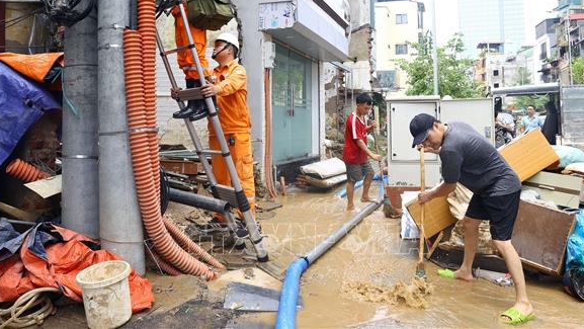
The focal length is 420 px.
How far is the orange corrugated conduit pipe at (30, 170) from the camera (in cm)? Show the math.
Edge pixels: (10, 161), (47, 177)
Actual size ≈ 33.8 cm
Apparent size = √((47 − 10)² + (177 − 161)²) = 40 px
Depth = focal length × actual size ÷ apparent size = 420 × 33.8 ÷ 40 = 354.9 cm
